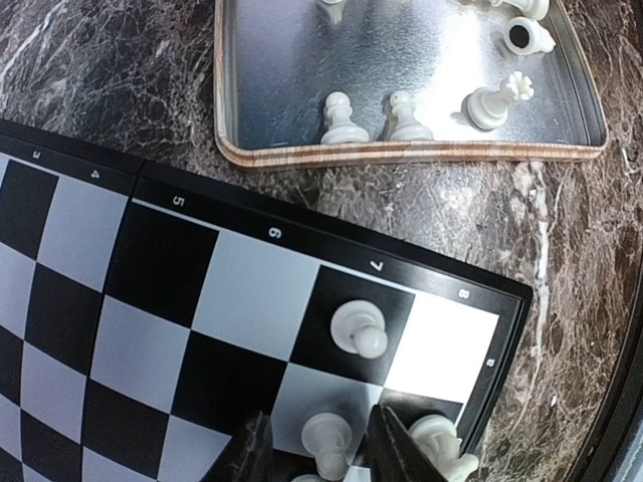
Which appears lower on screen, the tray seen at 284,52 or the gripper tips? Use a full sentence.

The gripper tips are lower in the photo.

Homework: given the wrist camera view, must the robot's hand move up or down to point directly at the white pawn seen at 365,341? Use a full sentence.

For the fingers to point right at the white pawn seen at 365,341, the wrist-cam view says move up.

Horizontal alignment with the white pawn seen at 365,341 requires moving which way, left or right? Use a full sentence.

The lateral correction needed for the white pawn seen at 365,341 is to the right.

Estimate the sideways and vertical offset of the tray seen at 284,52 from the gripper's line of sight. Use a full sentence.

Getting the TCP in line with the tray seen at 284,52 takes 1 in to the left and 4 in up.

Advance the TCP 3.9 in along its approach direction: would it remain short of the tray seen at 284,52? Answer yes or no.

no

